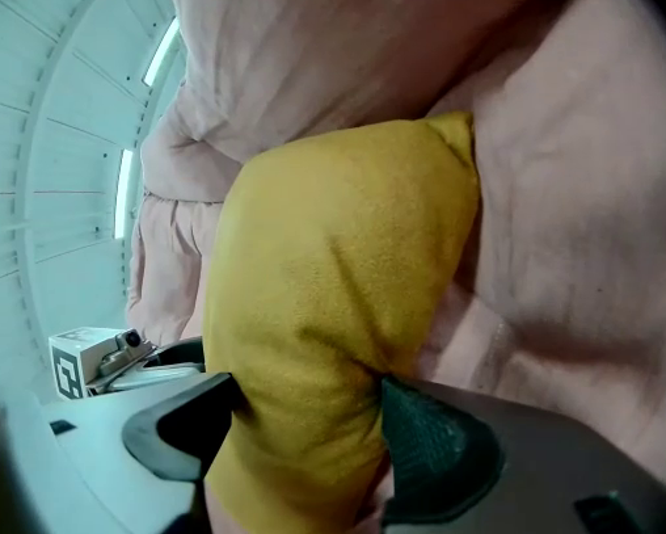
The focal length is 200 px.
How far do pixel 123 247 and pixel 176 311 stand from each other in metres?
3.899

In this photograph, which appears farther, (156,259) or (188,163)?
(156,259)

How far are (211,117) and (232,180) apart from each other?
12.8 centimetres

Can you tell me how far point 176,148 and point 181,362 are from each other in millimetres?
321

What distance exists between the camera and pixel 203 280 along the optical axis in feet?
1.177

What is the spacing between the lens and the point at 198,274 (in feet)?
1.197

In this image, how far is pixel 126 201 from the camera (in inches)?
74.56

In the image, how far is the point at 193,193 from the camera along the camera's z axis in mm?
311

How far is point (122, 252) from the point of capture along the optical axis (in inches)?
93.21

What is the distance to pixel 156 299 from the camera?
0.329m

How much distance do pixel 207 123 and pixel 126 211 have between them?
347.0 centimetres

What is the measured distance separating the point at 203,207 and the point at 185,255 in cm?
10.7

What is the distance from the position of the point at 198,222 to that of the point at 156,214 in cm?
13.1

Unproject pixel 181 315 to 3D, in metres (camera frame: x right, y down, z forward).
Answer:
(-0.326, 0.104, 0.350)

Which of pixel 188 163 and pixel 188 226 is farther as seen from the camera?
pixel 188 226

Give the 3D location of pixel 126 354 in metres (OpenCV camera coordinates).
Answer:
(-0.210, 0.089, 0.128)

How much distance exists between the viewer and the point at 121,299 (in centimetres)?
242.0

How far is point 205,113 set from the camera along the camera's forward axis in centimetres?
14.9

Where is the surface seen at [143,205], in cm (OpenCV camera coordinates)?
(-45.5, -16.2, 35.0)

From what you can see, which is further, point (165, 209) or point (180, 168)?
point (165, 209)

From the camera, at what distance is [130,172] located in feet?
6.132
